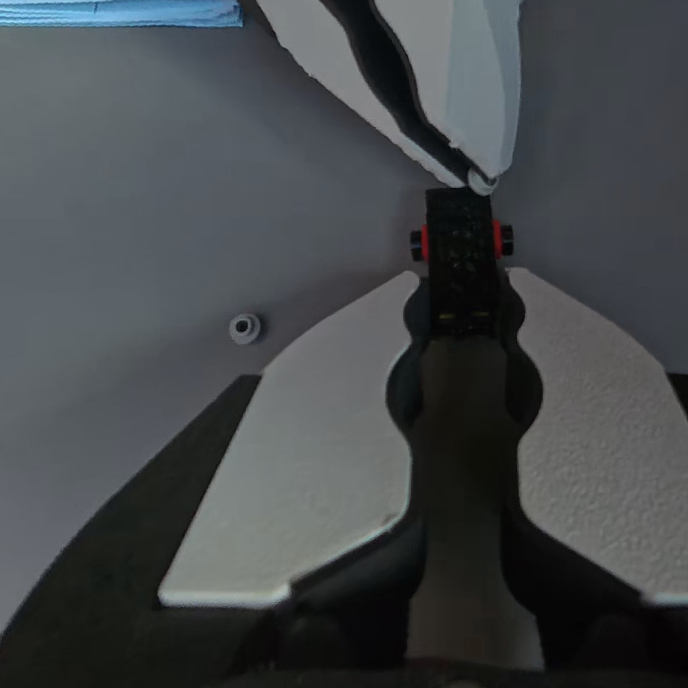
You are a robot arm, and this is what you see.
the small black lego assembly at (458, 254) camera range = 13.6 centimetres
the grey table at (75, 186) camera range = 18.4 centimetres
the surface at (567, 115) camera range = 14.9 centimetres
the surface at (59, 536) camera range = 16.4 centimetres
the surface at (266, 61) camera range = 17.7 centimetres
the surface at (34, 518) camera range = 16.7 centimetres
